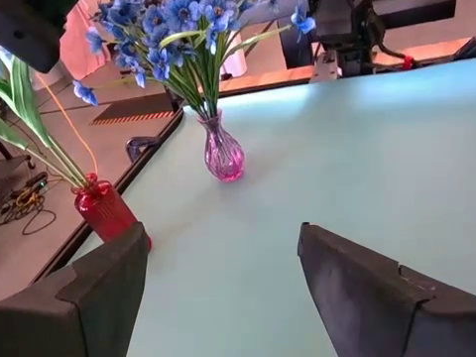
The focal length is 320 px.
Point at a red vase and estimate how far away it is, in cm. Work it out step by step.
Location: (104, 209)
Edges: (85, 219), (118, 193)
Span in the image = √((118 − 85)² + (219 − 193)²) = 42 px
Actual span ≈ 5.0 cm
Distance = focal length × actual span / span in the image = 320 × 5.0 / 42 = 38.1 cm
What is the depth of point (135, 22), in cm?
35.2
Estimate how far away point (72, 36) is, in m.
4.968
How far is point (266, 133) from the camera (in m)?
0.573
